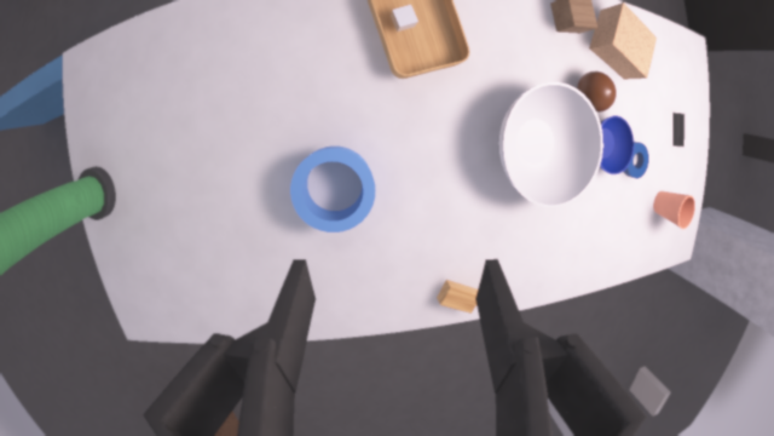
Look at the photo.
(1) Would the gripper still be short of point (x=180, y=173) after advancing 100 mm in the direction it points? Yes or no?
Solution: Yes.
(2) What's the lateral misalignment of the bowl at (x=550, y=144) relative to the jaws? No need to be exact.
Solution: About 25 cm right, I think.
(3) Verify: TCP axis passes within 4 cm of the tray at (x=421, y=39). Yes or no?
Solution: No.
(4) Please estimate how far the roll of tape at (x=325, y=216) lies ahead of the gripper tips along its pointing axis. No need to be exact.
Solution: Approx. 25 cm.
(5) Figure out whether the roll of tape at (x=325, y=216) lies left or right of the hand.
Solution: Going by the photo, left.
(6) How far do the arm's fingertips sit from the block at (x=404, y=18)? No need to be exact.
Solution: It measures 36 cm.
